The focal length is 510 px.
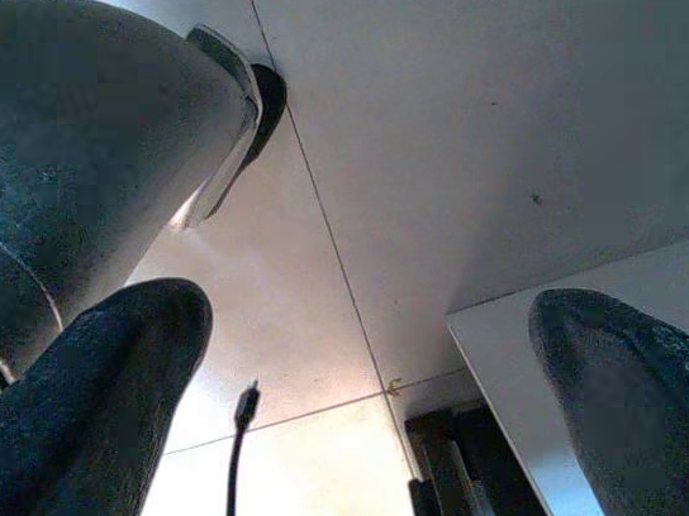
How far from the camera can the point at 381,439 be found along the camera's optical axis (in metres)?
0.742

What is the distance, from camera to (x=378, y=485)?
768 millimetres

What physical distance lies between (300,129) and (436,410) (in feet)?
1.408

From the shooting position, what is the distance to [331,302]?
2.196 ft

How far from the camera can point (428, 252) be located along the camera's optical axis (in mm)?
648

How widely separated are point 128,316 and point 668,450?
0.075m

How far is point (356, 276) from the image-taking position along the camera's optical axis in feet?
2.140

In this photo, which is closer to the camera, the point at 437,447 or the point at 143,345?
the point at 143,345

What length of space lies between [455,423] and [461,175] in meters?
0.335

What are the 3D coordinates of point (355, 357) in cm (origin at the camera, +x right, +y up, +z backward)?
(1.5, -13.5, -69.9)

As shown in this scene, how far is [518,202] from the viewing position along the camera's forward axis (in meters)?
0.613

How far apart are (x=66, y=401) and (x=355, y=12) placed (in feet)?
1.828

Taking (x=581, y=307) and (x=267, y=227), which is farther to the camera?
(x=267, y=227)

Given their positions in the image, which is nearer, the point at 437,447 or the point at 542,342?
the point at 542,342

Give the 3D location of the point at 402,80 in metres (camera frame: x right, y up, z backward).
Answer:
(0.063, 0.195, -0.563)

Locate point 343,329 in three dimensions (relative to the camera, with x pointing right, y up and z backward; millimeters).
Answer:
(-1, -95, -683)

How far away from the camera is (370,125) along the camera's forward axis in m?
0.586

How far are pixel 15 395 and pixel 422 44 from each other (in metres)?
0.562

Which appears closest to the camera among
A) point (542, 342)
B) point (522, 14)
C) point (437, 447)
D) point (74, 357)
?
point (74, 357)

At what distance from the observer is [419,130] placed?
1.929 feet

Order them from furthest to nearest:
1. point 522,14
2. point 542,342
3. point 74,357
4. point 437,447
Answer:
1. point 437,447
2. point 522,14
3. point 542,342
4. point 74,357

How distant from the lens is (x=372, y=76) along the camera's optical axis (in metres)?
0.561
